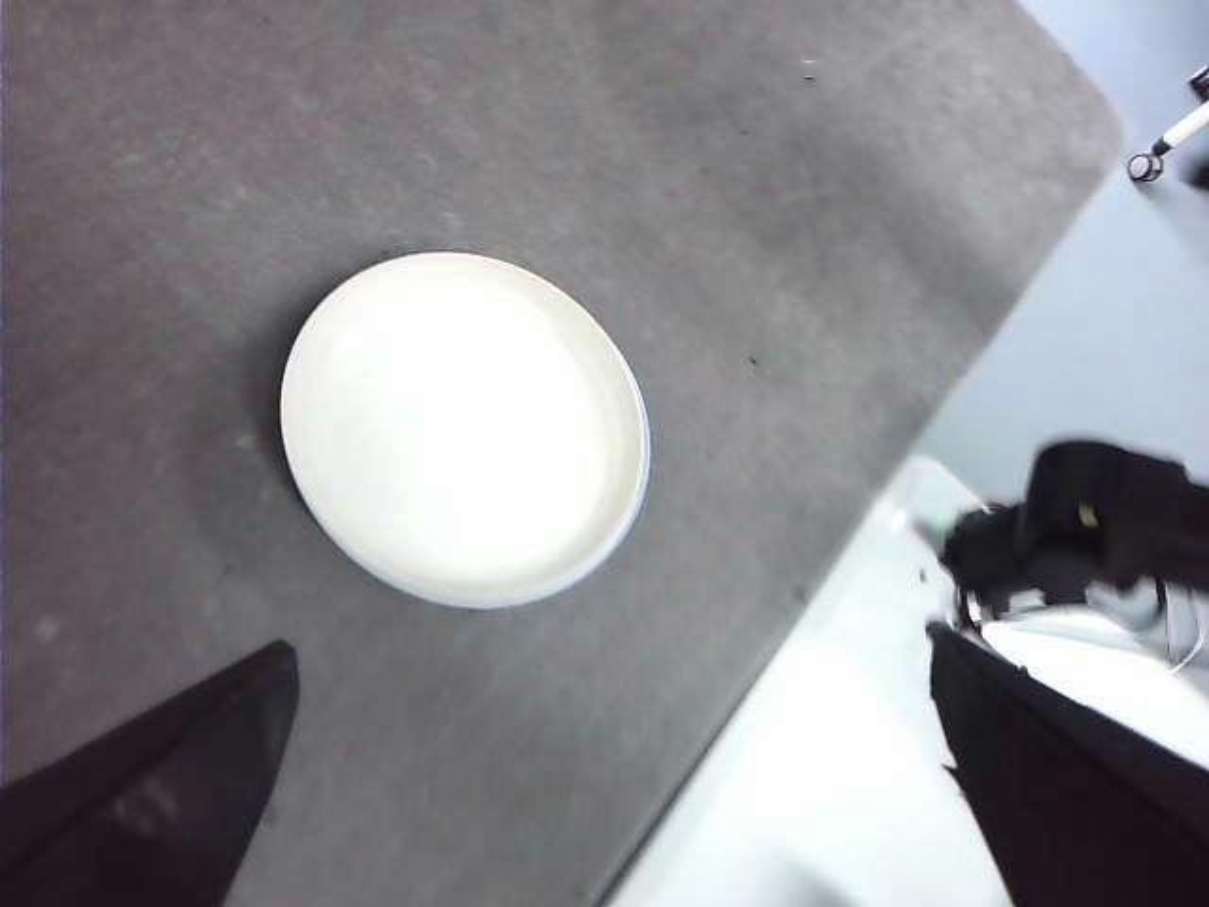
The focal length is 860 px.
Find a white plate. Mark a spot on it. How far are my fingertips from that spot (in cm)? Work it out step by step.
Where the fingertips would meet: at (625, 660), depth ≈ 12.3 cm
White plate: at (463, 414), depth ≈ 49.4 cm
Ahead = object depth - fingertip depth = 49.4 - 12.3 = 37.1 cm
Right of the fingertips ≈ -9.0 cm
Down from the fingertips ≈ -5.2 cm
Distance = √(ahead² + right² + down²) = √(37.1² + (-9.0)² + (-5.2)²) = 38.5 cm
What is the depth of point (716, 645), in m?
0.515
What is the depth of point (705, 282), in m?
0.595
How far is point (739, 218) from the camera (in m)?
0.622
